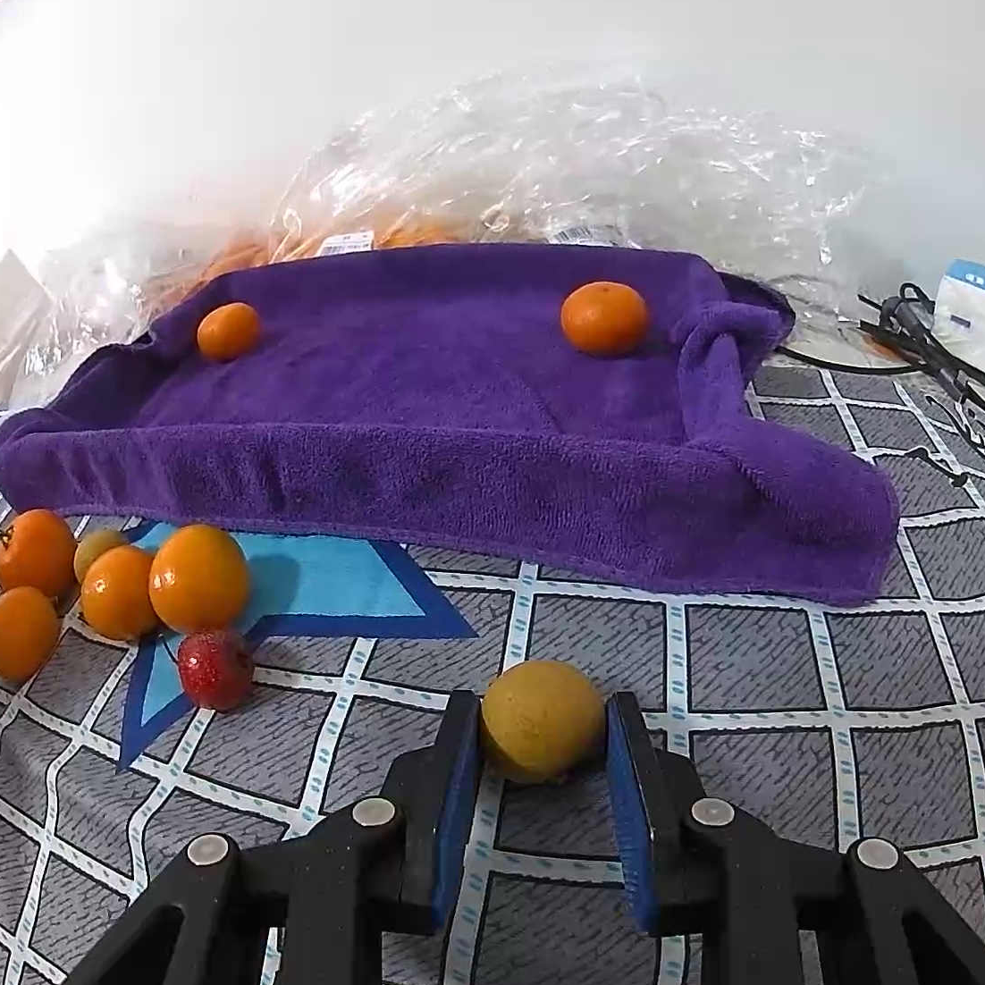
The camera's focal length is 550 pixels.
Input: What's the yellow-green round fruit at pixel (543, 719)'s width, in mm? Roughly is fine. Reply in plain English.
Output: 27 mm, roughly.
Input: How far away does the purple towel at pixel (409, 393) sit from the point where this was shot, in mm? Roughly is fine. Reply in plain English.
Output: 227 mm.
